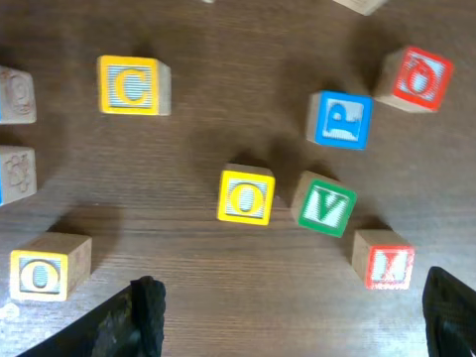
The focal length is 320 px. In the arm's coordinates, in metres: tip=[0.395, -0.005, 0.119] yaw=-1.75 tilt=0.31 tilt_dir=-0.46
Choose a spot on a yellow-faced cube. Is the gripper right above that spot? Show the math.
Yellow-faced cube: pixel (246, 196)
Spot straight below the gripper: (266, 210)
Offset right in the picture: about -0.012 m
Offset up in the picture: about 0.008 m
Picture right, in the arm's axes = (cos(yaw), sin(yaw)) = (cos(-1.75), sin(-1.75)) = (-0.178, -0.984)
Picture up, in the arm's axes = (-sin(yaw), cos(yaw)) = (0.984, -0.178)
Move = offset right * picture right + offset up * picture up = -0.012 * (-0.178, -0.984) + 0.008 * (0.984, -0.178) = (0.010, 0.010) m
Goal = tip + move = (0.395, -0.005) + (0.010, 0.010) = (0.405, 0.005) m
Distance to move = sqrt(0.010^2 + 0.010^2) = 0.014 m
Lined up (within 0.02 m)? 0.014 < 0.02, so yes
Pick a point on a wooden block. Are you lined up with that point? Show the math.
Wooden block: pixel (383, 259)
Spot straight below the gripper: (266, 210)
Offset right in the picture: about 0.075 m
Offset up in the picture: about -0.034 m
Picture right, in the arm's axes = (cos(yaw), sin(yaw)) = (cos(-1.75), sin(-1.75)) = (-0.178, -0.984)
Picture up, in the arm's axes = (-sin(yaw), cos(yaw)) = (0.984, -0.178)
Move = offset right * picture right + offset up * picture up = 0.075 * (-0.178, -0.984) + (-0.034) * (0.984, -0.178) = (-0.047, -0.068) m
Goal = tip + move = (0.395, -0.005) + (-0.047, -0.068) = (0.348, -0.073) m
Distance to move = sqrt((-0.047)^2 + (-0.068)^2) = 0.083 m
Lined up (within 0.02 m)? 0.083 >= 0.02, so no
